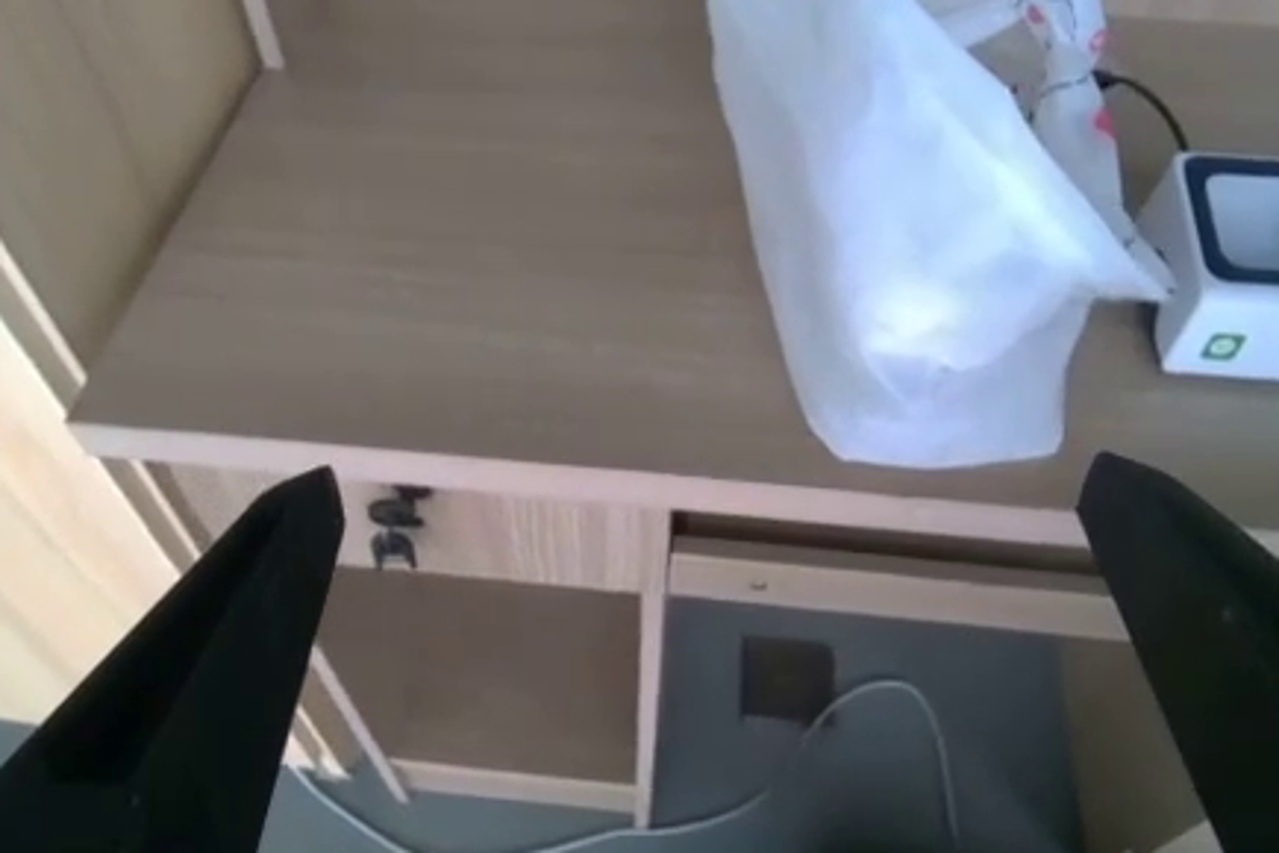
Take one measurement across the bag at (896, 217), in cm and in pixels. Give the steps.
True span ≈ 18.8 cm
Endpoints: (756, 250), (1116, 166)
Span in the image = √((1116 - 756)² + (250 - 166)²) = 370 px
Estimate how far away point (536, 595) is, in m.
1.129
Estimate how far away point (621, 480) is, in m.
0.495
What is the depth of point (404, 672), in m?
1.051
